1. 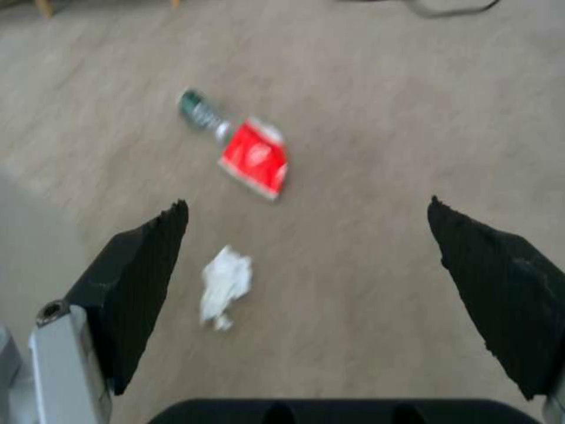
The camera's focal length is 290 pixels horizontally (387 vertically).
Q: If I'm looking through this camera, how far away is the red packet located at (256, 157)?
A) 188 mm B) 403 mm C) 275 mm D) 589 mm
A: D
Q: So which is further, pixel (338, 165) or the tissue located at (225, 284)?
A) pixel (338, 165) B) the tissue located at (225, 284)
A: A
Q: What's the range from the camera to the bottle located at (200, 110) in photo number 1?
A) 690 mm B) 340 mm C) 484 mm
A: A
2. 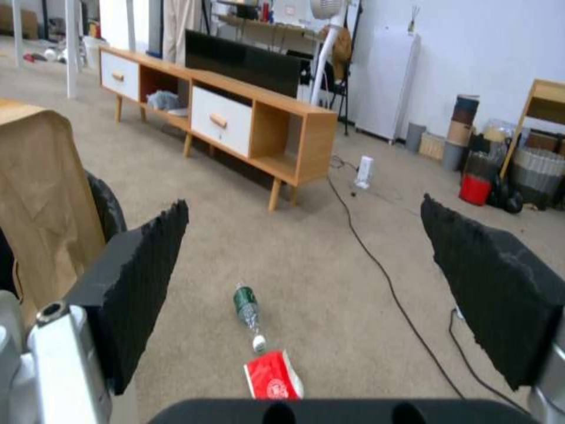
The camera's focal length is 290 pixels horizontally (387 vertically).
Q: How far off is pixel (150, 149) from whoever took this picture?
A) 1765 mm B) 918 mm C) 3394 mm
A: A
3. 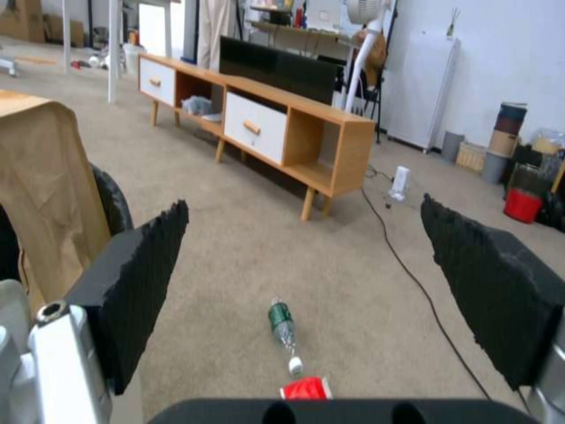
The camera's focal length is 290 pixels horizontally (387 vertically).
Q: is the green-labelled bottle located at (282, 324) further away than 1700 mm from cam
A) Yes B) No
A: B
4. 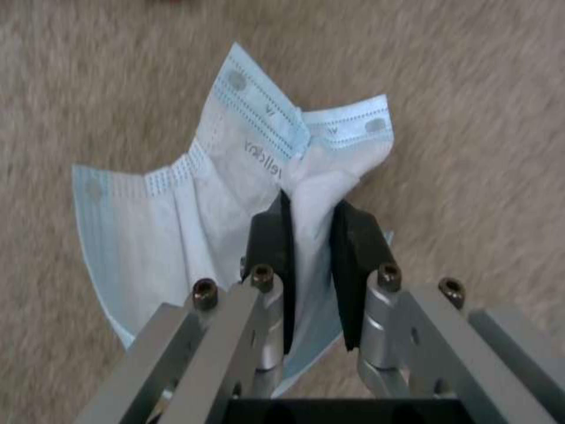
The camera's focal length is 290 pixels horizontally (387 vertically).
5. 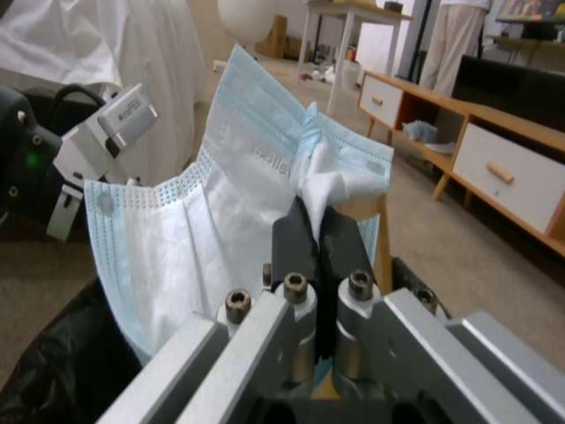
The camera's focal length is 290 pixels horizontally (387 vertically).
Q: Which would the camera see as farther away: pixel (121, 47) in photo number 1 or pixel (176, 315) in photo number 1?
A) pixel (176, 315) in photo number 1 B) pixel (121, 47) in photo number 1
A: B
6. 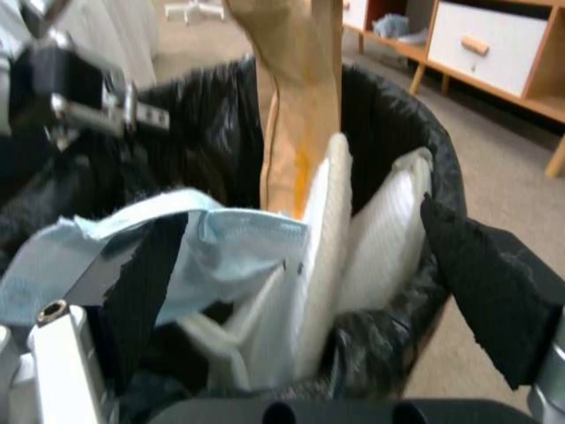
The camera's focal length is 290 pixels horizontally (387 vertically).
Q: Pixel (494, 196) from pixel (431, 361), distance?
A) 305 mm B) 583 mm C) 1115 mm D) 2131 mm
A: B
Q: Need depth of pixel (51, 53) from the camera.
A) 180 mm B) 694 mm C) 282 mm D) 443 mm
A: A
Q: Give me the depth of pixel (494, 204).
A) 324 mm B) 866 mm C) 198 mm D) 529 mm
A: B
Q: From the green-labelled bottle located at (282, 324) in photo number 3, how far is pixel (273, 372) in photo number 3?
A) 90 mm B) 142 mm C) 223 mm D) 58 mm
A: A
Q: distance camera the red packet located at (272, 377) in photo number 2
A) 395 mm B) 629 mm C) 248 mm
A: B
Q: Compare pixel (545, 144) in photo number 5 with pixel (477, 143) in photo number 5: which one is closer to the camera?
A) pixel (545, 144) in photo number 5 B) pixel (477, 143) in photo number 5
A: A
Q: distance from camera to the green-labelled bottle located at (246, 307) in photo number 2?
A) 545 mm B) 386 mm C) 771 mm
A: C
